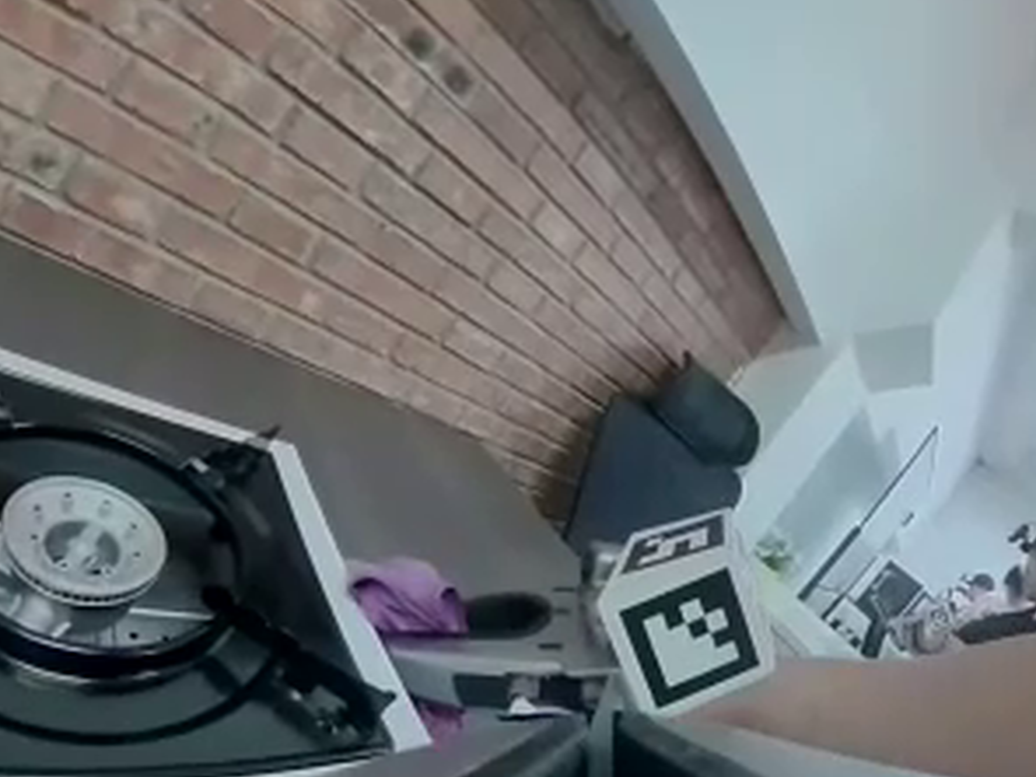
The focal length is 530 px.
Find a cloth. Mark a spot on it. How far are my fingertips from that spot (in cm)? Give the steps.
Where the fingertips would meet: at (624, 703), depth ≈ 11.0 cm
Cloth: at (411, 603), depth ≈ 25.6 cm
Ahead = object depth - fingertip depth = 25.6 - 11.0 = 14.6 cm
Right of the fingertips ≈ -9.7 cm
Down from the fingertips ≈ 1.9 cm
Straight-line distance = √(ahead² + right² + down²) = √(14.6² + (-9.7)² + 1.9²) = 17.6 cm
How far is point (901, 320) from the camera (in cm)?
123.0
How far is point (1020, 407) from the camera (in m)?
3.59
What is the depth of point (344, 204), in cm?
61.6
